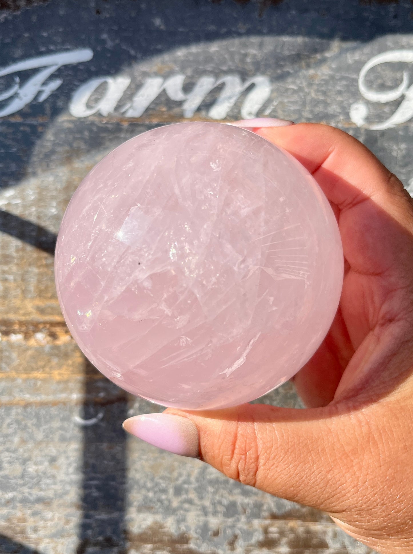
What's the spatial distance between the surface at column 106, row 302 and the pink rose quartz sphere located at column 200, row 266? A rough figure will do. 0.03 metres.
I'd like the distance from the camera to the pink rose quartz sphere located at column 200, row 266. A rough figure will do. 0.18 metres.
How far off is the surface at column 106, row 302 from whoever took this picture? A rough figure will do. 0.19 metres.
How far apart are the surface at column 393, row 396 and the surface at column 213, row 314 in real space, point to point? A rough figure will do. 0.08 metres.
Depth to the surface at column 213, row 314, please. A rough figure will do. 0.18 metres.
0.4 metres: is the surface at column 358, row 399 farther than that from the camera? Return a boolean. False
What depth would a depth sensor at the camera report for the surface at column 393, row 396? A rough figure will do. 0.22 metres.
